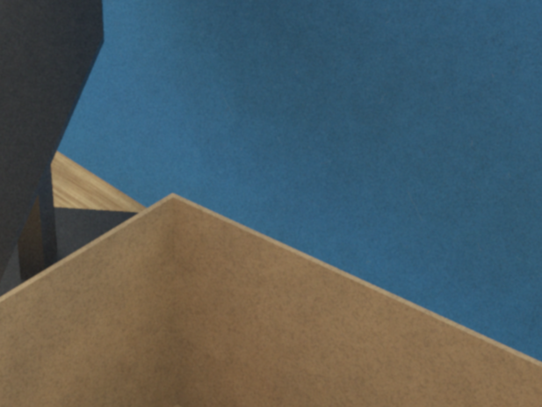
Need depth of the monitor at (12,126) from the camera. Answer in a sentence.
The camera's distance to the monitor at (12,126) comes out to 109.1 centimeters.
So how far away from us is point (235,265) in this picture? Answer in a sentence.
The estimated depth of point (235,265) from the camera is 102.8 centimeters.
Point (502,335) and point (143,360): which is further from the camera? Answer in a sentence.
Between point (502,335) and point (143,360), the greater distance from the camera belongs to point (502,335).
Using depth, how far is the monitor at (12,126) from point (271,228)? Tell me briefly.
The monitor at (12,126) and point (271,228) are 50.1 centimeters apart.
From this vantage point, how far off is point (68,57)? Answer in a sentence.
The estimated depth of point (68,57) from the camera is 129.0 centimeters.
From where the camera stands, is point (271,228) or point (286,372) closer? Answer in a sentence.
Between point (271,228) and point (286,372), the one closer to the camera is point (286,372).
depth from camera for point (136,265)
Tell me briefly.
The camera sees point (136,265) at a depth of 103.5 centimeters.
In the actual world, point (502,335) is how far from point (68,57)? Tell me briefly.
The estimated distance from point (68,57) to point (502,335) is 51.6 centimeters.
